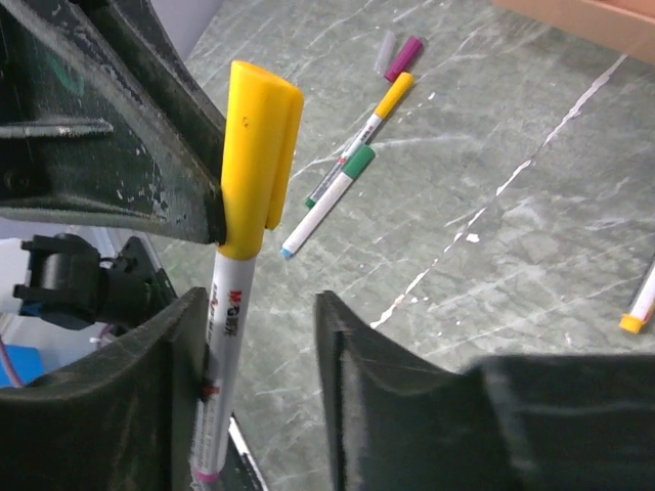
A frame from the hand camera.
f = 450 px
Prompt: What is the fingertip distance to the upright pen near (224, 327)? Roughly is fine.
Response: Roughly 0.04 m.

